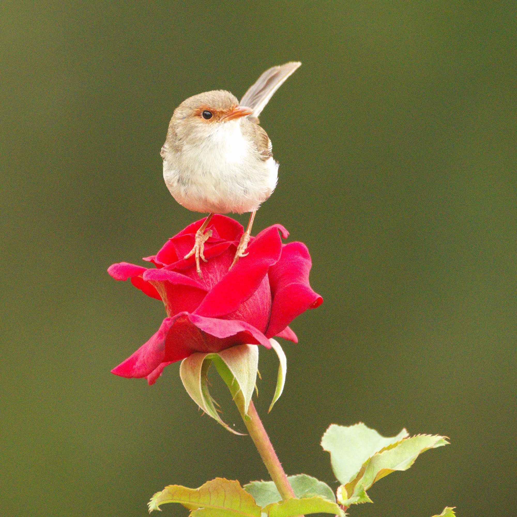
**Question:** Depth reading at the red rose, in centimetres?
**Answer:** around 32.6 cm

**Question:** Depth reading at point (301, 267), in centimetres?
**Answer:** around 35.6 cm

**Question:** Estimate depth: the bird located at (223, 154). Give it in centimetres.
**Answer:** around 46.3 cm

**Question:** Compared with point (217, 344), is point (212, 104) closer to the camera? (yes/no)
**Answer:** no

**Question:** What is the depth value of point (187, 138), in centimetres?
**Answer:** around 47.6 cm

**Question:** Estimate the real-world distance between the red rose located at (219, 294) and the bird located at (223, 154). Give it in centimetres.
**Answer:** around 15.1 cm

